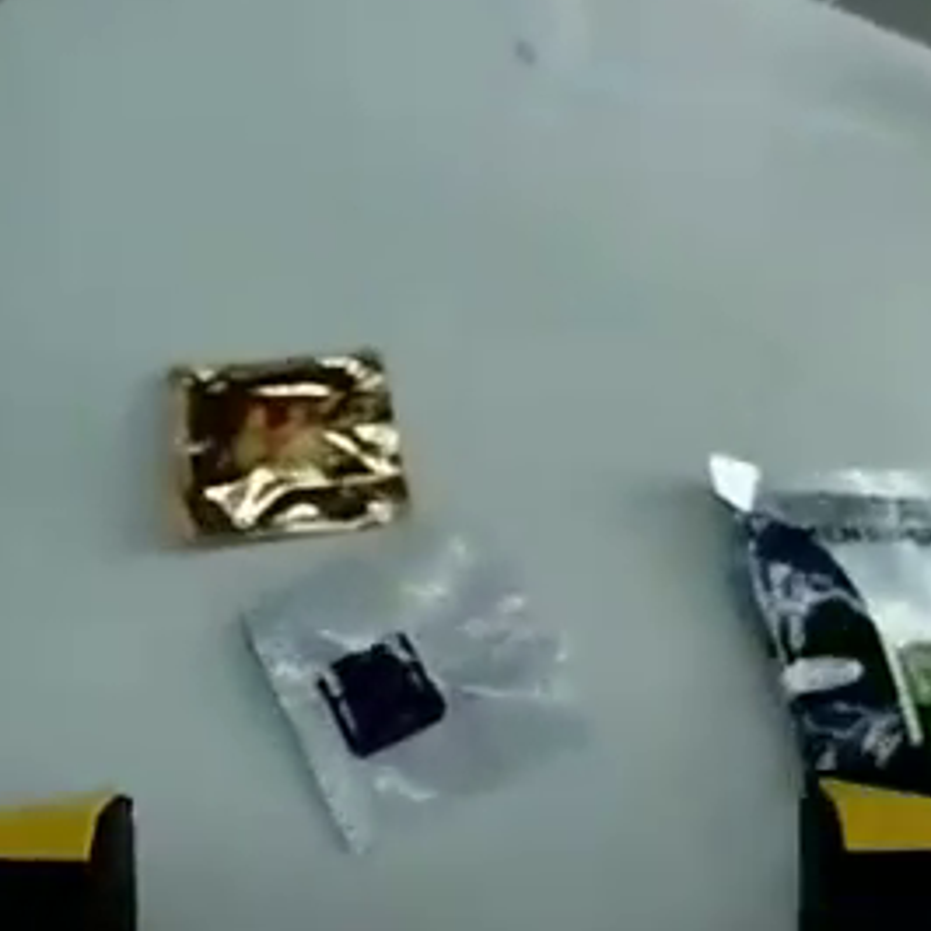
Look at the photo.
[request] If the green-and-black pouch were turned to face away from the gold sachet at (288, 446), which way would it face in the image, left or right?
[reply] right
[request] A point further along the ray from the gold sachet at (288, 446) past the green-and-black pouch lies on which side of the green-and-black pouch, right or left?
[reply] right
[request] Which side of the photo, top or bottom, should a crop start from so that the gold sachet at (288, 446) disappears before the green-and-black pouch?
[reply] top
